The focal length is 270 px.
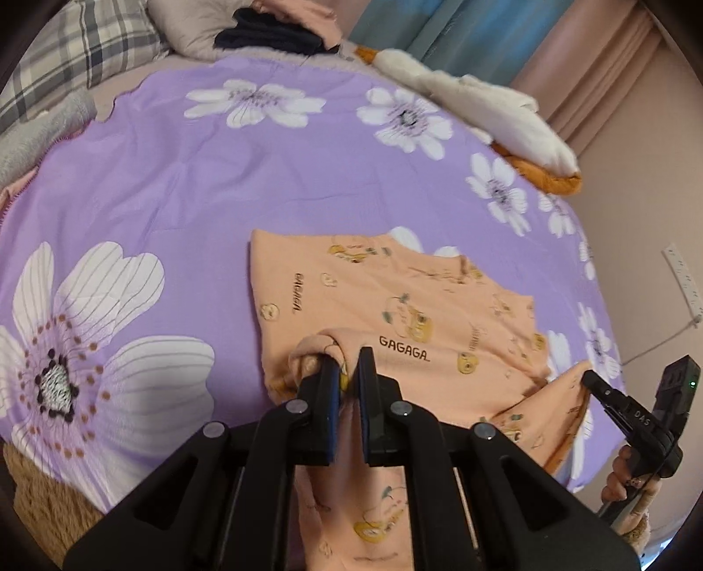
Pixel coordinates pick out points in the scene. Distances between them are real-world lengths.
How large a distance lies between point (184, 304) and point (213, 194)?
0.119 meters

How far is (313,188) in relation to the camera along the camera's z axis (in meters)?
0.289

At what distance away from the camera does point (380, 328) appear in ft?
0.688

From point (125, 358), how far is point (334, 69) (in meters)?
0.671

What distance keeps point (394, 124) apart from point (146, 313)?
22.10 inches

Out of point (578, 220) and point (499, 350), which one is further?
point (578, 220)

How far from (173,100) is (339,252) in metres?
0.383

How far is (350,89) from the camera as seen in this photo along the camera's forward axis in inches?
19.26

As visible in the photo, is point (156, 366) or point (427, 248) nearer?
point (156, 366)

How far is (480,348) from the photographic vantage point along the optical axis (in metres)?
0.243

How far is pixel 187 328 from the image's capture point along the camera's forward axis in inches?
6.09

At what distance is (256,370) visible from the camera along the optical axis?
162 millimetres

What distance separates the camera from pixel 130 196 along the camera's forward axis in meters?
0.177

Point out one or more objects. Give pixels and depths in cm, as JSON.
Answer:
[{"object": "purple floral bedspread", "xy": [176, 176], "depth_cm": 20.7}, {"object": "peach garment", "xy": [396, 308], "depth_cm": 22.7}]

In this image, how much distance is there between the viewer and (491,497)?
0.043m

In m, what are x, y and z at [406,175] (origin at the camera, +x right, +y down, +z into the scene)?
(0.088, -0.181, 0.408)

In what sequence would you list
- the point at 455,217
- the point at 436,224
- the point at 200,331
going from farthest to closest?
the point at 455,217 → the point at 436,224 → the point at 200,331

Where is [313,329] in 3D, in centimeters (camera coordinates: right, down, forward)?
(-2.6, 2.8, 17.9)
